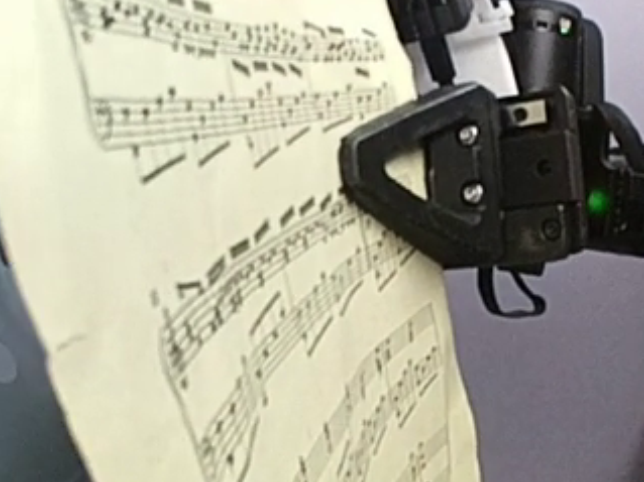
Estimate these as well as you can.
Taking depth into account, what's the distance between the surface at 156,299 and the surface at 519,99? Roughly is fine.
20cm
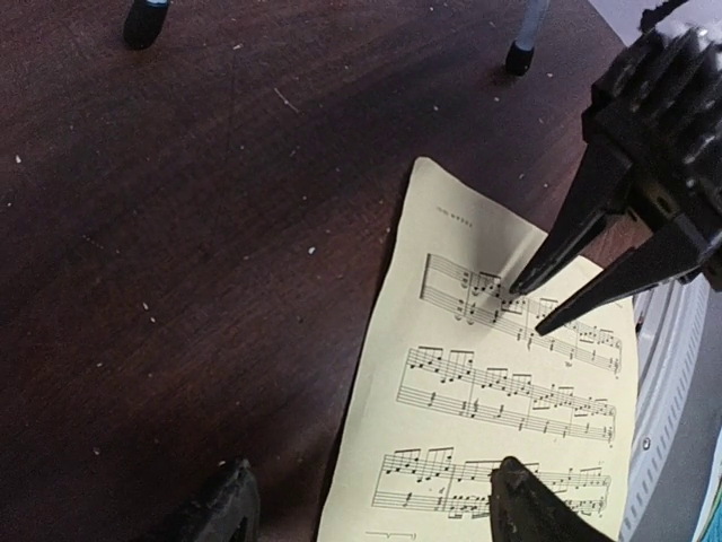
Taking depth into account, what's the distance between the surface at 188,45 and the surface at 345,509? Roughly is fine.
23cm
